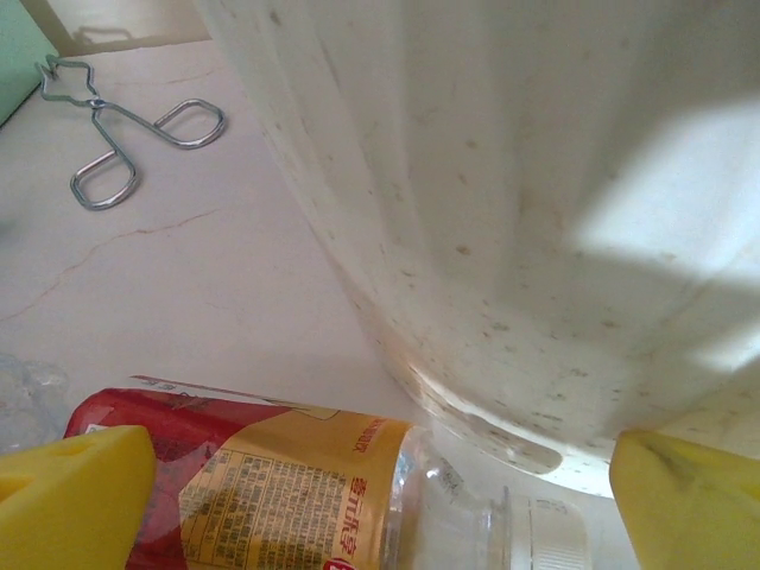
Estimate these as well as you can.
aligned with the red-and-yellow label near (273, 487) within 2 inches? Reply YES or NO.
YES
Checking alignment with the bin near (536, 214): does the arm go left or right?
That's right.
